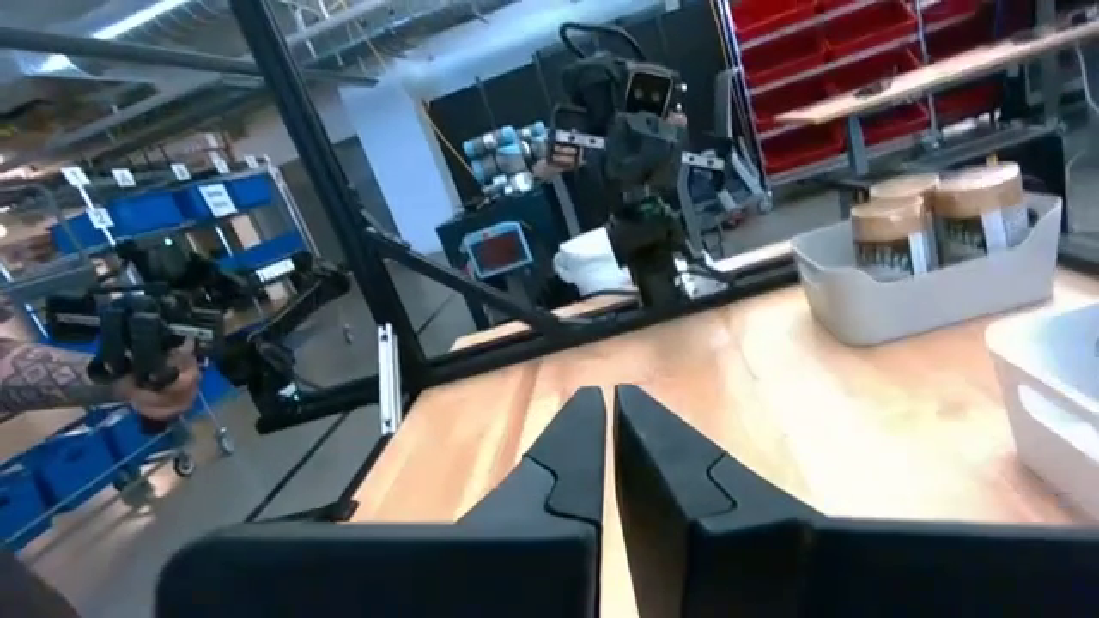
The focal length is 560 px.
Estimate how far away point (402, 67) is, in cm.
416.8
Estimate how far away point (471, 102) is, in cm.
362.4
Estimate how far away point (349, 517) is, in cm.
53.4
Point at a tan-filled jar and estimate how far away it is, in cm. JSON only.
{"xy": [979, 206], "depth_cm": 46.8}
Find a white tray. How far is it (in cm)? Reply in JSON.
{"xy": [871, 311], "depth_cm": 48.6}
